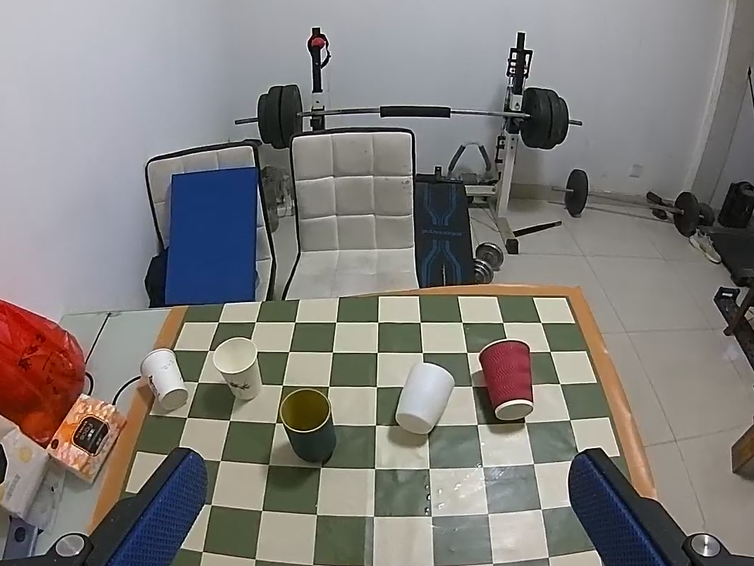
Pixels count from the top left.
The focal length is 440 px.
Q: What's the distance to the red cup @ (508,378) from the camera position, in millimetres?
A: 656 mm from the camera.
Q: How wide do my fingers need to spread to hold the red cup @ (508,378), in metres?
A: Close to 0.077 m.
